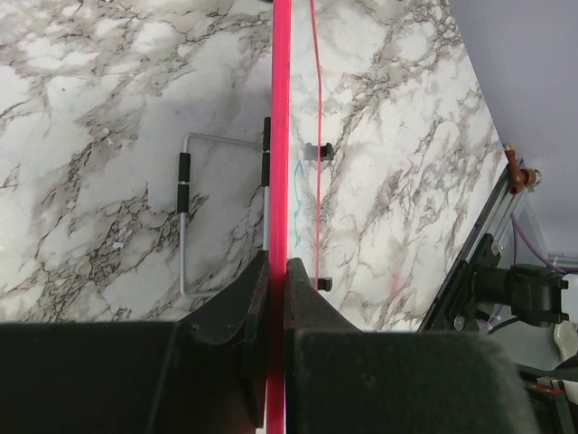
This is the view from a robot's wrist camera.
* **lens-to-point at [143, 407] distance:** 30 millimetres
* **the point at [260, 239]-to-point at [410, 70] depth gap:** 155 millimetres
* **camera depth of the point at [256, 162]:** 374 millimetres
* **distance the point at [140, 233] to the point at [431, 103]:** 484 millimetres
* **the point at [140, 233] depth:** 307 millimetres
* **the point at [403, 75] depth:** 524 millimetres
